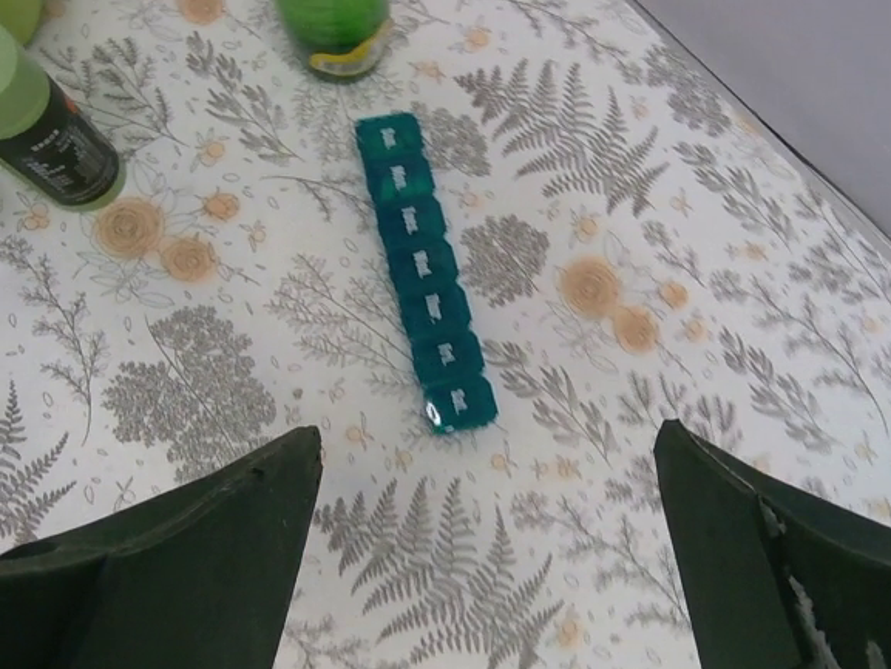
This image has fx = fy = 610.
Work out how far the gripper fingertips are from the light-green cap. Measure in centimetres. Roughly is fine. Reply in plain English.
Answer:
The distance from the fingertips to the light-green cap is 29 centimetres.
With 60 centimetres more along my pointing direction, would I still be short of the bottle at [337, 23]? Write 1 for yes and 0 for no.
Answer:
0
Is the bottle at [337, 23] right of the gripper or left of it? Reply in plain English.
Answer:
Measured against the claw, the bottle at [337, 23] lies left.
